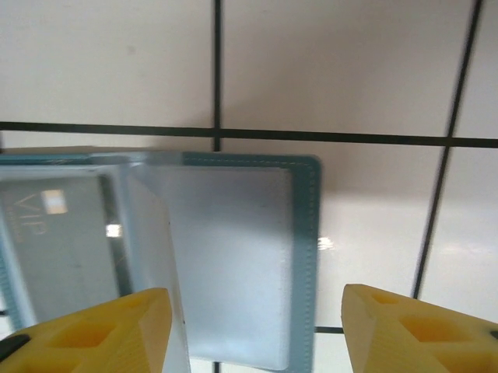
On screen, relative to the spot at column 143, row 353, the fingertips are higher.
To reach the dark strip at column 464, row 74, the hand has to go right.
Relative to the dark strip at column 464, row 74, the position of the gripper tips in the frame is lower.
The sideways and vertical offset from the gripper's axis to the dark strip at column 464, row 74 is 8 cm right and 6 cm up.
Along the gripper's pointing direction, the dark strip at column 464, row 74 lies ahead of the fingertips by 6 cm.
